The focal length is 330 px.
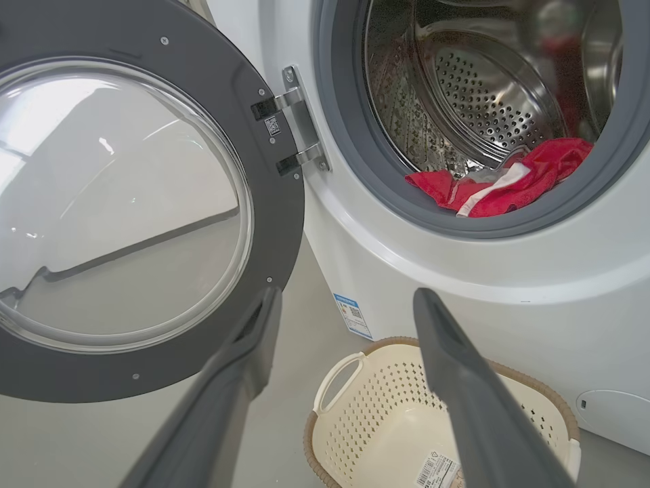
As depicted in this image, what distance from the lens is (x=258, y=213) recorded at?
0.424 metres

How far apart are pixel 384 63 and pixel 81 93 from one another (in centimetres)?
42.8

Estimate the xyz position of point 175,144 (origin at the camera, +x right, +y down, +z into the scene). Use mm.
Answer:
(-163, -107, 362)

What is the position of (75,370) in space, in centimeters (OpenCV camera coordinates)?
(-27.7, 14.1, 36.7)

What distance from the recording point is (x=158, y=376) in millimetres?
413

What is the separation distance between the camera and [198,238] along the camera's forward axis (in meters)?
0.401

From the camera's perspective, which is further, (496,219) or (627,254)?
(496,219)

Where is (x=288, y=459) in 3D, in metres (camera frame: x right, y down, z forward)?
(-0.056, 0.335, 0.510)

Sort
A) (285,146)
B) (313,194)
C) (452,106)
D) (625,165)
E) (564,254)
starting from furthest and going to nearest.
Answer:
(452,106) > (313,194) > (285,146) > (564,254) > (625,165)

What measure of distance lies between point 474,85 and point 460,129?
0.076 m

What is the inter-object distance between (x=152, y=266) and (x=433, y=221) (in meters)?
0.334

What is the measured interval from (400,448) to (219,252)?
37.4cm

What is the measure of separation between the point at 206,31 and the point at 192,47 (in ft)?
0.075

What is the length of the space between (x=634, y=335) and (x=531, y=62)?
0.420m

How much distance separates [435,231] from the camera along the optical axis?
0.397 metres

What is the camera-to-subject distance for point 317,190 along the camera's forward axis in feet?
1.573

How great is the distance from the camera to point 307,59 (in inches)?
14.70

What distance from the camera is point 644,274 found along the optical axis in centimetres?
24.6

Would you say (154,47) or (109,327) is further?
(109,327)

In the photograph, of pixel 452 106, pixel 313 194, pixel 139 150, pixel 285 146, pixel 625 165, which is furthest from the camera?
pixel 452 106

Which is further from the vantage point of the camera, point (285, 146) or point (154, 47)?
point (285, 146)

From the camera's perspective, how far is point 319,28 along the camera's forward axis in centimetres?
33.9

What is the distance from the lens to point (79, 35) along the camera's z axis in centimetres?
30.0
